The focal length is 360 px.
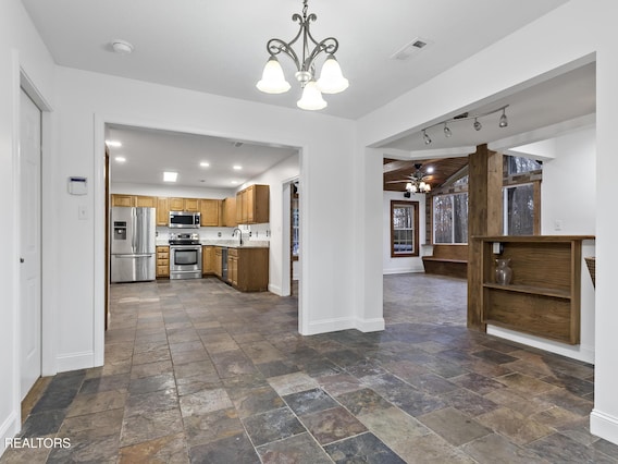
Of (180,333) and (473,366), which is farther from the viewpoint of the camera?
(180,333)

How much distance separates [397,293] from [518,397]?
14.6 feet

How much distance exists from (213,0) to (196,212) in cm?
801

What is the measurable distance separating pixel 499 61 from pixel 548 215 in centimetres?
457

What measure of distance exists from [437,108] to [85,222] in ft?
10.3

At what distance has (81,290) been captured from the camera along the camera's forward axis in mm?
3064

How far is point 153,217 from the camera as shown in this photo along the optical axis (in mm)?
8715

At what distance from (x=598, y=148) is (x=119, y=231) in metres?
8.79

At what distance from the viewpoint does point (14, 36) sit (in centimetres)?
209

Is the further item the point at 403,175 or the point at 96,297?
the point at 403,175

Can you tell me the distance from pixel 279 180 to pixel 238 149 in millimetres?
1279

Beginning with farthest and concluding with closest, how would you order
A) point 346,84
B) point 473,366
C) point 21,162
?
point 473,366, point 21,162, point 346,84

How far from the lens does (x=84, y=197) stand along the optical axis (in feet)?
10.1

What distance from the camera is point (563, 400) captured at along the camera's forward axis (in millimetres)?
2370

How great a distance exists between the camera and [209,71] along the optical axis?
120 inches

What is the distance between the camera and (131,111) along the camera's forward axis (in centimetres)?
324

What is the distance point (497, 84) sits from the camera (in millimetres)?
2510

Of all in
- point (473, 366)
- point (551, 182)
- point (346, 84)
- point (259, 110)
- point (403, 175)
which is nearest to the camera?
point (346, 84)

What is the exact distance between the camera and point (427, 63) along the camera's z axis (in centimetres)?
285

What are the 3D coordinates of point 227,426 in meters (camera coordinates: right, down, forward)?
(-0.47, 1.14, 2.11)

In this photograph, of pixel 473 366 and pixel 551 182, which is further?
pixel 551 182

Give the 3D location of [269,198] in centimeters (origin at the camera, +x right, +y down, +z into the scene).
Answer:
(-79, -67, 721)

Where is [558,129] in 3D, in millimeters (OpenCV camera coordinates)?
(2799, -1152, 3909)
